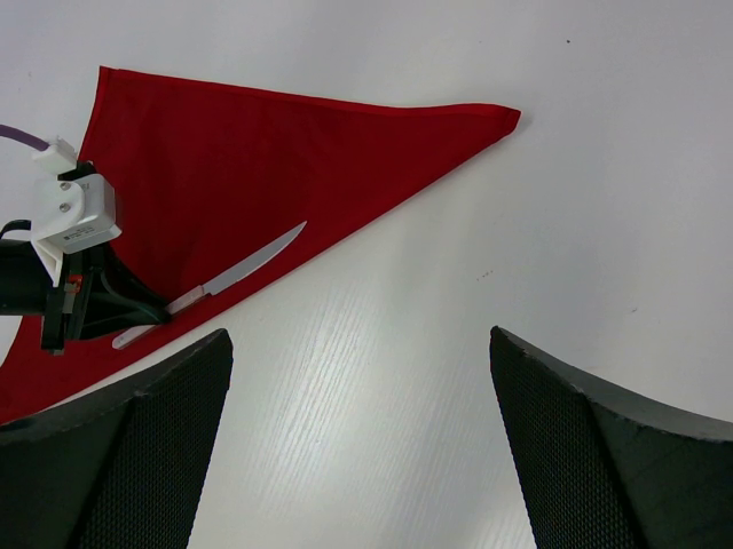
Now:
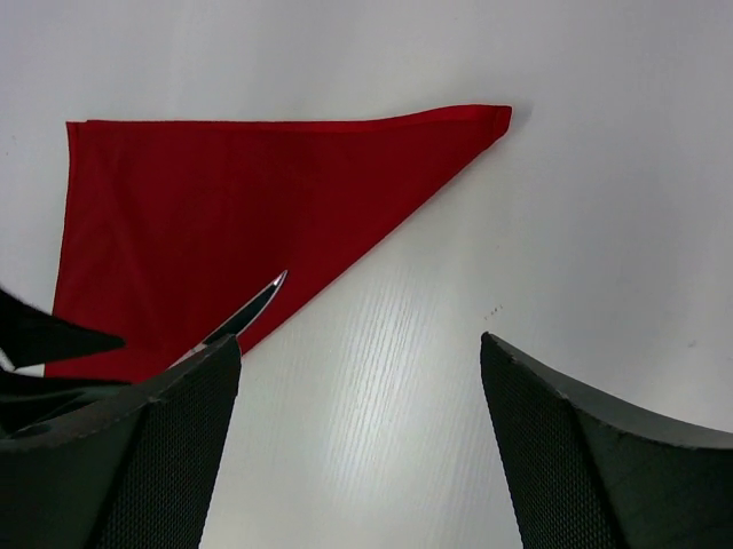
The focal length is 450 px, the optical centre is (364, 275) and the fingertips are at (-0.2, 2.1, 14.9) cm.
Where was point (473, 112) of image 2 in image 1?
[491, 110]
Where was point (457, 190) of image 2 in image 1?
[466, 173]
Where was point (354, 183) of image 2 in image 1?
[375, 157]
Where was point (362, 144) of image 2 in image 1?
[389, 125]
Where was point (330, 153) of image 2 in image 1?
[357, 130]
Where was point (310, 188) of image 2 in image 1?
[333, 157]
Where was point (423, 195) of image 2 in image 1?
[436, 173]
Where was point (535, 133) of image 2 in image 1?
[536, 136]
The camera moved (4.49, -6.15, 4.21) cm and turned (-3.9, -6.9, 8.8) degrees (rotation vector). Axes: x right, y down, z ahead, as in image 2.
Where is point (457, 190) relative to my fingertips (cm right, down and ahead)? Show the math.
Match in image 1: (466, 173)
Lens distortion: small
Without the rotation = (466, 173) rotated by (3.9, 6.9, -8.8) degrees = (507, 117)
Parallax in y = 117 - 190 = -73 px
Pixels from centre = 117 - 275 = -158 px
Depth = (focal length × move down - pixels from centre × move ahead) / parallax = (450 × (-6.15) - (-158) × 4.21) / (-73) = (-2767.5 - (-665.18)) / (-73) = -2102.32 / (-73) = 28.8 cm
Right of the camera = (x - centre x) × depth / focal length = (457 - 364) × 28.8 / 450 = 6.0 cm
Down from the camera = (y - centre y) × depth / focal length = (190 - 275) × 28.8 / 450 = -5.4 cm
Offset = (right, down, depth) - fingertips = (6.0, -5.4, 28.8) - (-0.2, 2.1, 14.9) = (6.2, -7.5, 13.9) cm
Would the fingertips close on that exact spot? no
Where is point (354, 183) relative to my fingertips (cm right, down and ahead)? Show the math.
Match in image 1: (375, 157)
Lens distortion: small
Without the rotation = (375, 157) rotated by (3.9, 6.9, -8.8) degrees = (409, 118)
Parallax in y = 118 - 183 = -65 px
Pixels from centre = 118 - 275 = -157 px
Depth = (focal length × move down - pixels from centre × move ahead) / parallax = (450 × (-6.15) - (-157) × 4.21) / (-65) = (-2767.5 - (-660.97)) / (-65) = -2106.53 / (-65) = 32.4 cm
Right of the camera = (x - centre x) × depth / focal length = (354 - 364) × 32.4 / 450 = -0.7 cm
Down from the camera = (y - centre y) × depth / focal length = (183 - 275) × 32.4 / 450 = -6.6 cm
Offset = (right, down, depth) - fingertips = (-0.7, -6.6, 32.4) - (-0.2, 2.1, 14.9) = (-0.5, -8.7, 17.5) cm
Would the fingertips close on that exact spot? no
